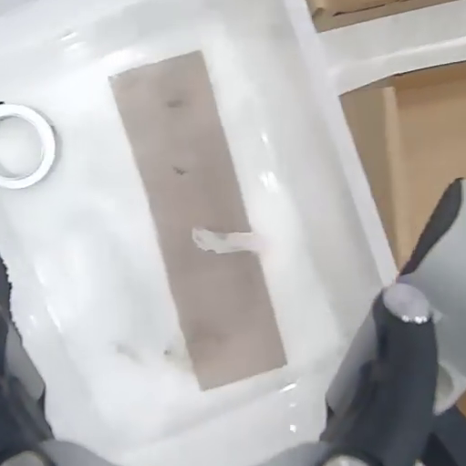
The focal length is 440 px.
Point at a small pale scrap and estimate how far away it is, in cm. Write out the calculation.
Location: (226, 240)
Opposite edges: (193, 240), (263, 245)
Apparent span = sqrt((263 - 193)^2 + (245 - 240)^2) = 70 px
Physical span ≈ 4.6 cm
Depth = focal length * physical span / apparent span = 440 * 4.6 / 70 = 28.9 cm
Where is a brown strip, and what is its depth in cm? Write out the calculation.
Location: (196, 214)
Opposite edges: (155, 64), (244, 378)
Apparent span = sqrt((244 - 155)^2 + (378 - 64)^2) = 326 px
Physical span ≈ 21.3 cm
Depth = focal length * physical span / apparent span = 440 * 21.3 / 326 = 28.7 cm
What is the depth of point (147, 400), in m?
0.291
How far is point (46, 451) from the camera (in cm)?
6.2
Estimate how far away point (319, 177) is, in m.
0.281
